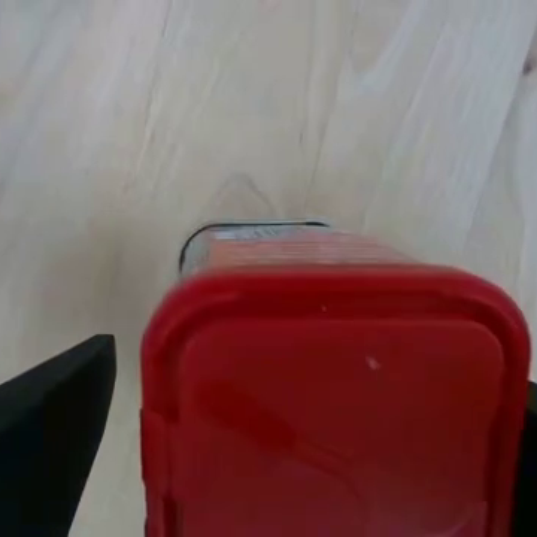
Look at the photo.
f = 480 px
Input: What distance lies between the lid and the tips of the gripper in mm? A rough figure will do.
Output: 54
